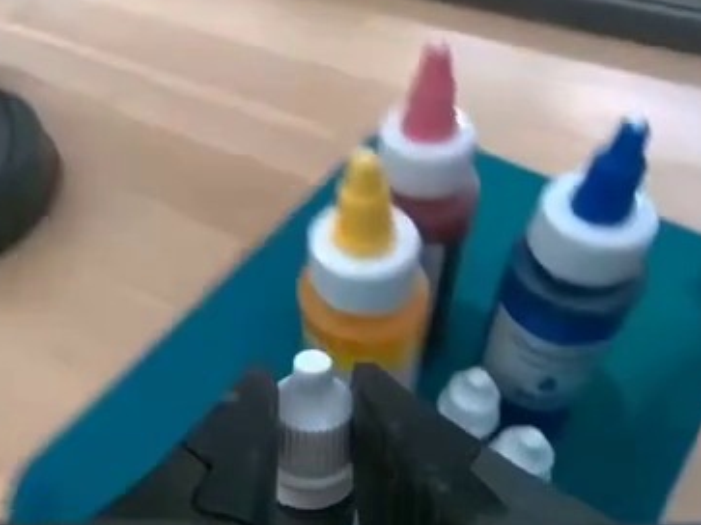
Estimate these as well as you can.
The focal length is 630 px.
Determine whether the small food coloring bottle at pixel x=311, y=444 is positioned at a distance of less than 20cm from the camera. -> yep
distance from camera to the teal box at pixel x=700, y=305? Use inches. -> about 10.2in
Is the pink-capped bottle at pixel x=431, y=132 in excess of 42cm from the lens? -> nope
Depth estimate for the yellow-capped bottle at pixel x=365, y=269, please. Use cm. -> about 15.2cm
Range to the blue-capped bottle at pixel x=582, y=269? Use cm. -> about 16.3cm
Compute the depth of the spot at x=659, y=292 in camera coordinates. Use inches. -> about 10.3in
